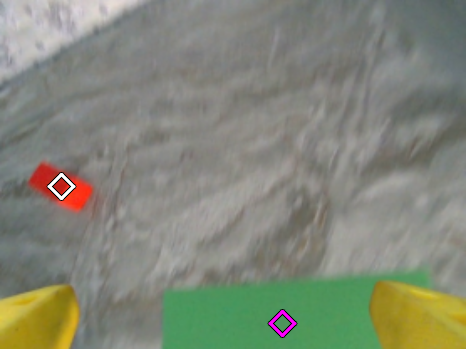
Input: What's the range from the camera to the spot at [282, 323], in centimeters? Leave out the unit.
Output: 21.5
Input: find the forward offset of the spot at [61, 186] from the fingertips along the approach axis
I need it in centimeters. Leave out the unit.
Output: 20.3
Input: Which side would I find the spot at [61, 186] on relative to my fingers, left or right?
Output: left
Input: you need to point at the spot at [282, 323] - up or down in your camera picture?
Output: down
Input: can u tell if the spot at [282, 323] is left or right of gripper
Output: right
